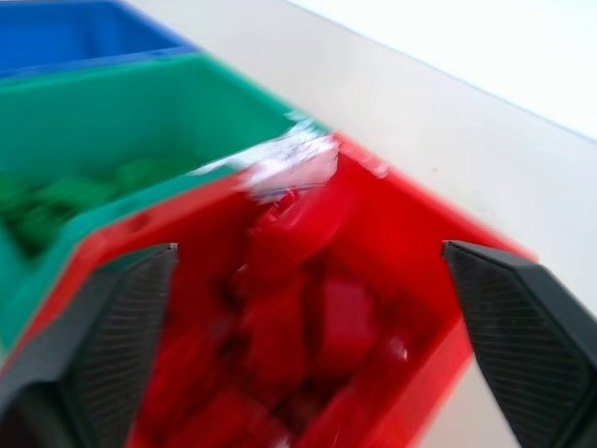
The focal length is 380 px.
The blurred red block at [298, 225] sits 17.9 cm from the camera.
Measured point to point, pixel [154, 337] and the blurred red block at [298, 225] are 10.5 cm apart.
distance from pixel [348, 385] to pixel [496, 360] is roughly 9.8 cm
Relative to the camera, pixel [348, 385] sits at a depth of 16.3 cm.
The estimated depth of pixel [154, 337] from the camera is 8.2 cm.
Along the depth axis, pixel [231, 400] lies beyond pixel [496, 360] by 7.4 cm.
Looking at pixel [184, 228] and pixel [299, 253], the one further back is pixel [299, 253].
